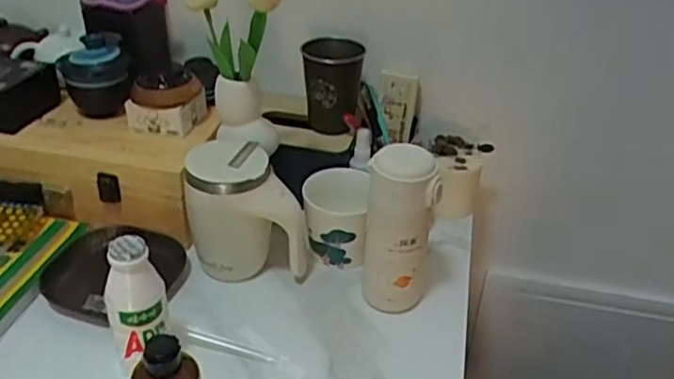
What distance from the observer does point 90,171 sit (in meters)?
0.736

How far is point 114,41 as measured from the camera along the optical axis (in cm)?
83.4

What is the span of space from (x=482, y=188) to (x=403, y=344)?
10.91 inches

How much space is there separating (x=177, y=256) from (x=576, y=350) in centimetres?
66.8

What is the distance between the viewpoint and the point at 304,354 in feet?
2.134

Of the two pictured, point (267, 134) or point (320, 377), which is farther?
point (267, 134)

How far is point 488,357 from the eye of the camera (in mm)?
1076

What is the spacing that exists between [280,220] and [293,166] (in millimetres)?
134

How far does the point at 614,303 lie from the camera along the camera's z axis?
986mm

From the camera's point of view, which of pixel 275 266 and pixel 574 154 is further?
pixel 574 154

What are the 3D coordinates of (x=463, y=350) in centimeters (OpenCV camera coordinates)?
(12.9, 16.4, 67.0)

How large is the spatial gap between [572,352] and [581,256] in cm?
18.7

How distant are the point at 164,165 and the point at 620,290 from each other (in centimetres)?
68.3

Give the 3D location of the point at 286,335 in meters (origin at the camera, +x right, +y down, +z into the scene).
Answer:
(-0.051, 0.148, 0.667)

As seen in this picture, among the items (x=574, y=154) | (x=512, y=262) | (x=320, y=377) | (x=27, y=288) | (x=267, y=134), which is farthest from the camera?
(x=512, y=262)

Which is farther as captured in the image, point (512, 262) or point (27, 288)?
point (512, 262)

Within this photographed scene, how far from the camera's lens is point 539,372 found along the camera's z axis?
1.081 metres

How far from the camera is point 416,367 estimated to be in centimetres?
64.3

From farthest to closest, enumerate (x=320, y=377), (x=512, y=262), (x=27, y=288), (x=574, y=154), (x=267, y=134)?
(x=512, y=262), (x=574, y=154), (x=267, y=134), (x=27, y=288), (x=320, y=377)

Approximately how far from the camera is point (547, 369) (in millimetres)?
1077

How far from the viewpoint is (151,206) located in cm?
74.9

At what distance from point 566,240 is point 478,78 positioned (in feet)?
1.116

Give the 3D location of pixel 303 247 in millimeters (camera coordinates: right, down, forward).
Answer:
(-36, 63, 712)
